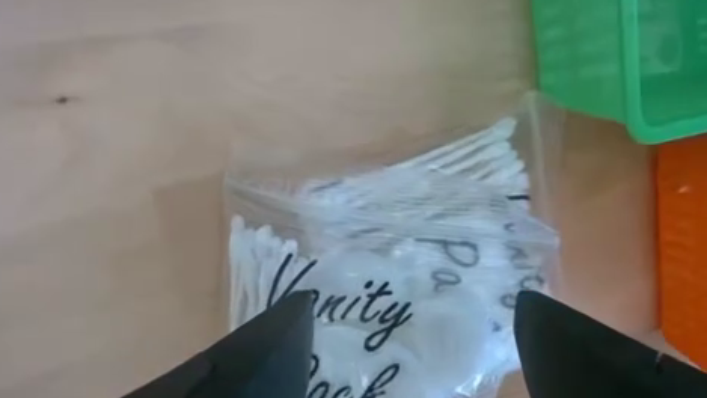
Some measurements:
To hide the part of the green tray near 698,41, which half of the photo should you cover, the left or right?

right

If a printed copy of the photo were rotated by 180 degrees twice, where would the green tray near 698,41 be, left or right?

right

